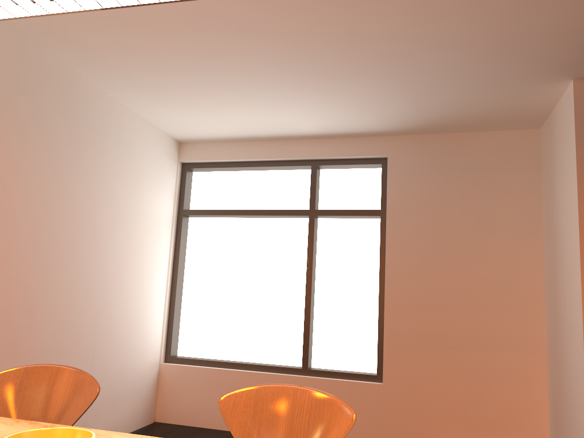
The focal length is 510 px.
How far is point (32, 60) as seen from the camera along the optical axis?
11.6 ft

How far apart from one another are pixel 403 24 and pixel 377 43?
27 cm

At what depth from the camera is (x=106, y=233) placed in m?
4.38

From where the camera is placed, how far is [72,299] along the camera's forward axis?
13.0 feet

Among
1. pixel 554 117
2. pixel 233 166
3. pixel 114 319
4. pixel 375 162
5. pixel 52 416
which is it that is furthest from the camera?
pixel 233 166

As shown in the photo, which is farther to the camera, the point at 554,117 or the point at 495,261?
the point at 495,261

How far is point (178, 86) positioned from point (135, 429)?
3238 millimetres

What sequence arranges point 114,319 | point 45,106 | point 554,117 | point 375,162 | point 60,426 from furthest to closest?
point 375,162 → point 114,319 → point 554,117 → point 45,106 → point 60,426

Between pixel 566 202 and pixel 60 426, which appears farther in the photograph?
pixel 566 202

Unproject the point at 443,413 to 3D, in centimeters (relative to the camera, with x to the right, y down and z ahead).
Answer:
(135, 174, 452)

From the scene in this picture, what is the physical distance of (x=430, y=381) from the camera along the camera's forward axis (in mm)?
4593

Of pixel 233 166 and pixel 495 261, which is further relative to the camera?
pixel 233 166

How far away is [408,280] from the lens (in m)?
4.80

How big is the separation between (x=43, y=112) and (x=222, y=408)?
2.95 metres

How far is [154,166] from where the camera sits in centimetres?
516

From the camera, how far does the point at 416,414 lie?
180 inches

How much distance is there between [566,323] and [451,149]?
190 cm

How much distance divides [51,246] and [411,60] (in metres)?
2.93

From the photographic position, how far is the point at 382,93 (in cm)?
409

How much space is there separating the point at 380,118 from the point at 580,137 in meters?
1.66

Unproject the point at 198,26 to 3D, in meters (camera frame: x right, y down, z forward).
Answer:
(-0.60, -1.23, 3.22)

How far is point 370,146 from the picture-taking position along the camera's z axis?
513 centimetres

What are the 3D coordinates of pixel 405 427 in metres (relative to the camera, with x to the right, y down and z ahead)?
(1.03, 1.89, 4.59)
